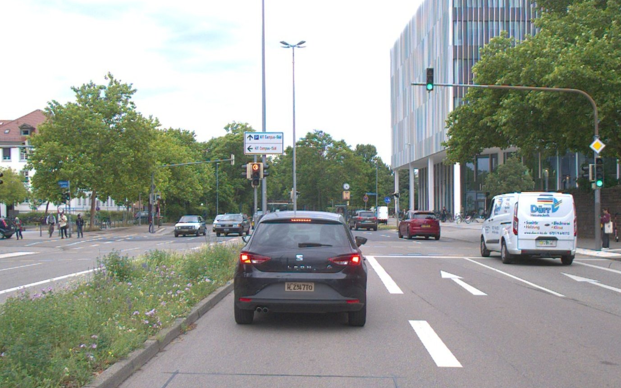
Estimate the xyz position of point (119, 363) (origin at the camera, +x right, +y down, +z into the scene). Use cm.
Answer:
(-173, 146, 655)

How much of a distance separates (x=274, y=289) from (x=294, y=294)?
0.83ft

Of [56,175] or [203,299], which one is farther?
[56,175]

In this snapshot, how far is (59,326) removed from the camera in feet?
22.7

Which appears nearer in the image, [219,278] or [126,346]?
[126,346]

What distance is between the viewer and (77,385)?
18.9ft

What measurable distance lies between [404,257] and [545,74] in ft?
40.5

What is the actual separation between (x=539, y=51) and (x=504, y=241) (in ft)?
40.9

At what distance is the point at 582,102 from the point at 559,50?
2335 mm

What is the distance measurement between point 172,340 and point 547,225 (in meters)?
14.0

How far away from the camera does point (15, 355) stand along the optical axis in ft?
20.0

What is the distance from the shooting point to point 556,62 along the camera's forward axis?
95.6 feet

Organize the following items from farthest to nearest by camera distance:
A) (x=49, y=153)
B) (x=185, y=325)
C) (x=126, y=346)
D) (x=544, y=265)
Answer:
(x=49, y=153), (x=544, y=265), (x=185, y=325), (x=126, y=346)

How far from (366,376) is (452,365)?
3.47 feet

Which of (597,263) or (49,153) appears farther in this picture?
(49,153)

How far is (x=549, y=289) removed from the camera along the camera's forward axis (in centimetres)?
1388

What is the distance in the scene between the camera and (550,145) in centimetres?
3220

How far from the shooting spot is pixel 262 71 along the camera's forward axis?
3241 cm

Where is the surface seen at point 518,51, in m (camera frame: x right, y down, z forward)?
(9.20, -6.03, 32.31)

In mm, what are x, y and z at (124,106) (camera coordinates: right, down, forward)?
(-15515, -6945, 60947)

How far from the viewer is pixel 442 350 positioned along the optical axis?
794cm

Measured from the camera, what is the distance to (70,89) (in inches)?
2368

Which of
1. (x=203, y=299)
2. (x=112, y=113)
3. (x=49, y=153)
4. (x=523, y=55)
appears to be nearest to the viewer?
(x=203, y=299)
